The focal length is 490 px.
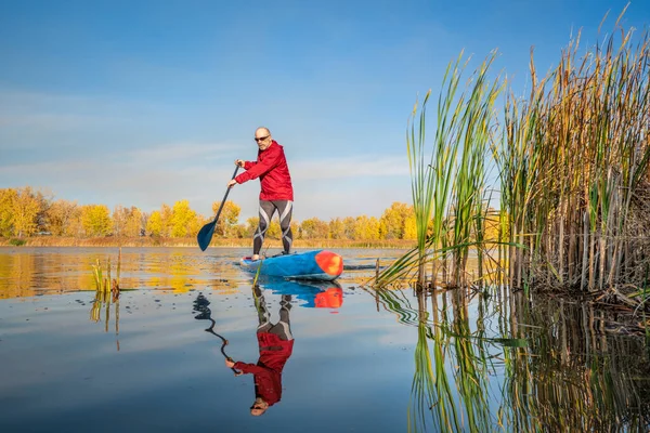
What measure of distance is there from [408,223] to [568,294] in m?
66.7

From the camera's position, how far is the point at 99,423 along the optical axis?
1598 millimetres

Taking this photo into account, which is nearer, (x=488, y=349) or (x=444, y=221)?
(x=488, y=349)

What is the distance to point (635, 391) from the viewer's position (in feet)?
6.20

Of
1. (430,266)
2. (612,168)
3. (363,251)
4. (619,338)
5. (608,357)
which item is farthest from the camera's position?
(363,251)

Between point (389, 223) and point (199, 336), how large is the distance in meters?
73.5

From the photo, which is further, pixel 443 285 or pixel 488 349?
pixel 443 285

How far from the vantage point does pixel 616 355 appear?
2486 millimetres

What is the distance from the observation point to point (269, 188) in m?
8.54

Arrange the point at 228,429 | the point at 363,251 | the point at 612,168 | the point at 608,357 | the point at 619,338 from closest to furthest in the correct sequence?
the point at 228,429 < the point at 608,357 < the point at 619,338 < the point at 612,168 < the point at 363,251

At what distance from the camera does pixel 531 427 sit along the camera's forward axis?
1567 millimetres

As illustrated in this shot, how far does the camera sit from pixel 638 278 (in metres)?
4.17

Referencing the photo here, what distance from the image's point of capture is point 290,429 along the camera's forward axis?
155 centimetres

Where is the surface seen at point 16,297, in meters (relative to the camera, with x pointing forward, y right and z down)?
(5.12, -3.23, 0.85)

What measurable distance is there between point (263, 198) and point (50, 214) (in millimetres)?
71846

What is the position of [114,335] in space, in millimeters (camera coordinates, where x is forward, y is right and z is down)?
(3145, -1358, 764)

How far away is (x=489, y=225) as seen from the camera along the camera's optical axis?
5.61m

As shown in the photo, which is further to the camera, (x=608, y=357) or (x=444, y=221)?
(x=444, y=221)

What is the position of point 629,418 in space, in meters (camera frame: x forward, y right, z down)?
(1.61, 1.01, 0.67)

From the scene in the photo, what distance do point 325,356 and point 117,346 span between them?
120 cm

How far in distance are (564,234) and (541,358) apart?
293 centimetres

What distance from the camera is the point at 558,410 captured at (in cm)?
169

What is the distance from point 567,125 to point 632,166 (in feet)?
2.80
